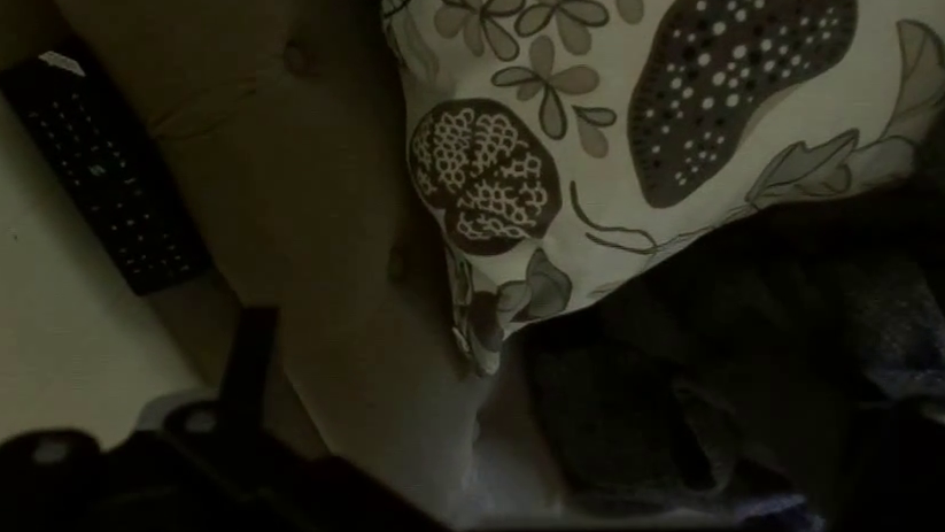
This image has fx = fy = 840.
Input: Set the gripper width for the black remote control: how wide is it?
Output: It measures about 2.4in.
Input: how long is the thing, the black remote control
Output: That's around 6.2in.
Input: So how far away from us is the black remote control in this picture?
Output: Maybe 19.5in.
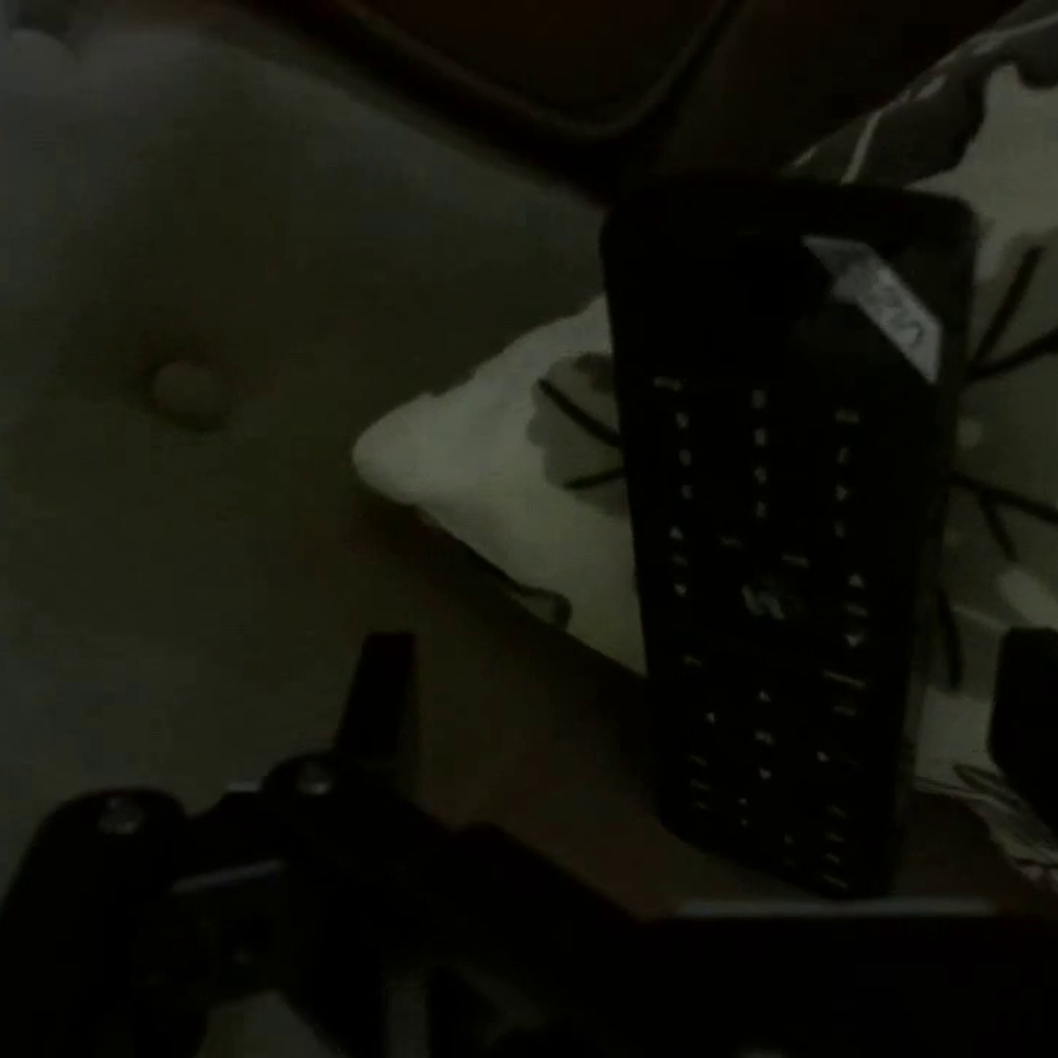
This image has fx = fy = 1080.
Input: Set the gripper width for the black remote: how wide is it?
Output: It measures about 2.2in.
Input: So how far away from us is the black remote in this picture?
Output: Maybe 7.5in.
